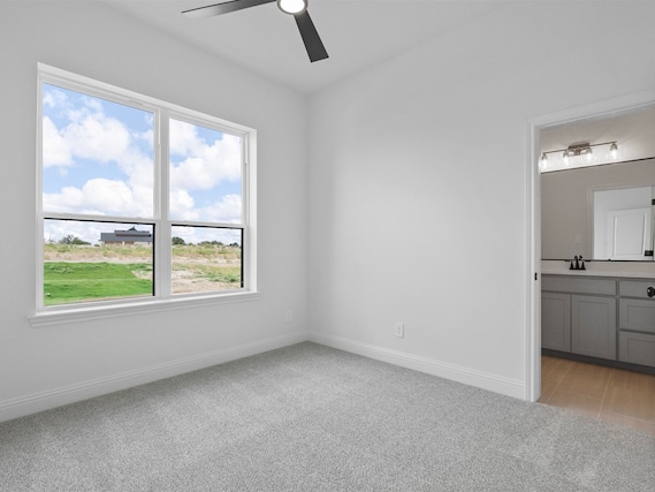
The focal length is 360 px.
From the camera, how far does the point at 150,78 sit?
2961 mm

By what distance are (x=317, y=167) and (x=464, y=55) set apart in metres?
1.85

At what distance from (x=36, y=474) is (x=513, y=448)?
2418mm

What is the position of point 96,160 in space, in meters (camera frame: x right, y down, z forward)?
(-1.79, -0.66, 2.82)

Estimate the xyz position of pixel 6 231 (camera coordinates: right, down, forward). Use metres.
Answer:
(-2.03, -0.09, 2.31)

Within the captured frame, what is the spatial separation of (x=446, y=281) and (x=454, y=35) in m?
2.03

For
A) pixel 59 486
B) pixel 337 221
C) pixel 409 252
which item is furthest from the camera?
pixel 337 221

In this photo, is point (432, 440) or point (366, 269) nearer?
point (432, 440)

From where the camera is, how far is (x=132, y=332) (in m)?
2.87

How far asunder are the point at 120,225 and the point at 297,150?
6.63 feet

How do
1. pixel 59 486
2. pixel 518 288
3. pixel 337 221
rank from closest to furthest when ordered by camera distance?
pixel 59 486 → pixel 518 288 → pixel 337 221

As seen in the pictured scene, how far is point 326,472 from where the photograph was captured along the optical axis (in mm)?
1745

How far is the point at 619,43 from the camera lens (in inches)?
86.2

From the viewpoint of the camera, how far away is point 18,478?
1.72 meters

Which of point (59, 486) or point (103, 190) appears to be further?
point (103, 190)

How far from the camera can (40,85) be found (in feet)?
8.34

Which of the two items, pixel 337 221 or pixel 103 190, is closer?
pixel 103 190

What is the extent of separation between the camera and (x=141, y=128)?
10.0 ft

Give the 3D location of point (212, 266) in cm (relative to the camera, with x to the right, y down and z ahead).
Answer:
(-112, 20, 353)

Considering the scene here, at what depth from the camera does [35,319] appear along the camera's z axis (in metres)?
2.39

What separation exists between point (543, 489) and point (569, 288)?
250 cm

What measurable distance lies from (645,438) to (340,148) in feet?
10.8

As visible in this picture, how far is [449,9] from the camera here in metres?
2.70
